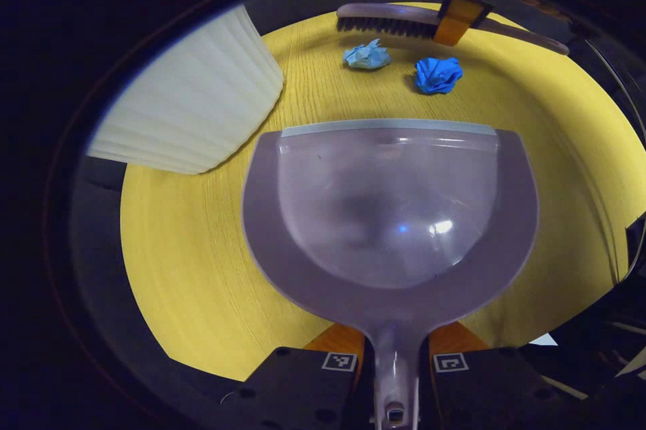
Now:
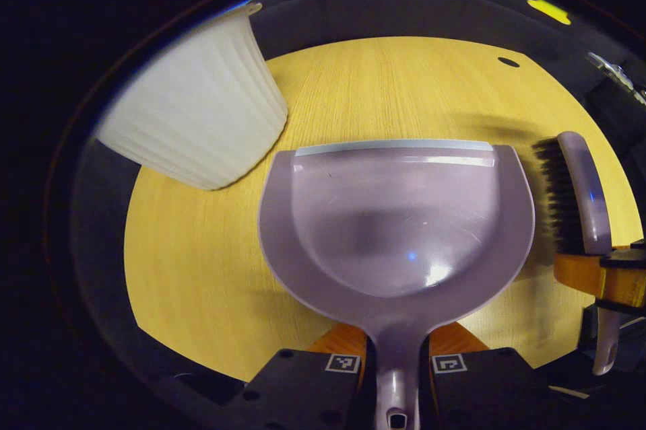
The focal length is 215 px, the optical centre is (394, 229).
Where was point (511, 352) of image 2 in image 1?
on the gripper
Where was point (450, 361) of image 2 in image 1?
on the gripper
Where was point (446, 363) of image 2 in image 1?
on the gripper
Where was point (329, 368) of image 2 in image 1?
on the gripper
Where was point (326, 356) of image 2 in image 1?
on the gripper
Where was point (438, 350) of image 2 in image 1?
on the gripper
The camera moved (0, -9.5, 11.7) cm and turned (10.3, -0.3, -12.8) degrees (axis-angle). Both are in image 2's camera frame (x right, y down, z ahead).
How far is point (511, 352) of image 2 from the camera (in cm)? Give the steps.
Same point in image 1: it moves with the camera, so can't triangulate
Estimated depth ≈ 6.8 cm
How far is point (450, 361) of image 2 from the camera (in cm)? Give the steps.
Same point in image 1: it moves with the camera, so can't triangulate
Estimated depth ≈ 7.0 cm
